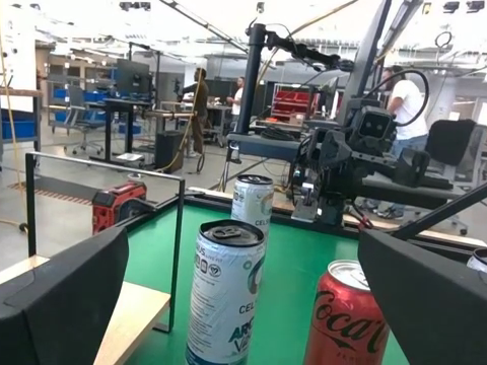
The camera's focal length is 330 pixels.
Would a rightward motion of the gripper carry it away from the red can @ (348, 331)?
[A] No
[B] Yes
-> A
I need the red can @ (348, 331) at the black-topped can @ (228, 259). Do I move it left or right in the picture?
[A] left
[B] right
-> A
For the gripper to move toward the red can @ (348, 331), is the correct image-space direction up or down?
[A] down
[B] up
-> A
Which way, up or down in the image, would the red can @ (348, 331) have to slide to end up at the black-topped can @ (228, 259)?
[A] up
[B] down
-> A
To place the dark lid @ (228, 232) at the red can @ (348, 331), which direction across the image would it travel, left or right?
[A] right
[B] left
-> A
